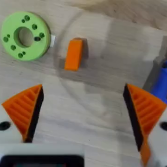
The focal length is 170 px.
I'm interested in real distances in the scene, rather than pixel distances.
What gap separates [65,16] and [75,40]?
6.6 cm

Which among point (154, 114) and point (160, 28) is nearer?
point (154, 114)

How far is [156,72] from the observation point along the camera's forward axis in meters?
0.334

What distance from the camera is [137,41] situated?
1.043 ft

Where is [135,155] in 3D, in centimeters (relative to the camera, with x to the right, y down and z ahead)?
(12.2, 16.9, 40.1)

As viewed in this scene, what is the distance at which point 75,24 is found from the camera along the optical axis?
0.314 m

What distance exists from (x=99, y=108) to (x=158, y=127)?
0.248 m

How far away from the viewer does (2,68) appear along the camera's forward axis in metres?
0.350

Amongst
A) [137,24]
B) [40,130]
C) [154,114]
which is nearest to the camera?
[154,114]

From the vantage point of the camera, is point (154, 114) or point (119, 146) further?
point (119, 146)

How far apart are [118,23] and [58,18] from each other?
112 mm

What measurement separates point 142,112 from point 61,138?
0.965ft

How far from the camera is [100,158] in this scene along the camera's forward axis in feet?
1.342

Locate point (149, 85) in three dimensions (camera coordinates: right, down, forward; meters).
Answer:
(0.133, 0.004, 0.343)

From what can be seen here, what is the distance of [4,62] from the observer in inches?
13.60

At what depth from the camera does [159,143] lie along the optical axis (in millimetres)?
108

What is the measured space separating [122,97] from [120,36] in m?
0.124

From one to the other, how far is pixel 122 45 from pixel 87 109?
15.2 cm

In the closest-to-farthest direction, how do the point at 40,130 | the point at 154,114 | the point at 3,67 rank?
the point at 154,114
the point at 3,67
the point at 40,130

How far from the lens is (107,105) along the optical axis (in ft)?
1.192

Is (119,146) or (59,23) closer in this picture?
(59,23)

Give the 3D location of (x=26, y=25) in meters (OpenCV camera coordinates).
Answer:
(-0.102, -0.103, 0.300)

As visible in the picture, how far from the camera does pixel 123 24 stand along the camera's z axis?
0.310 meters
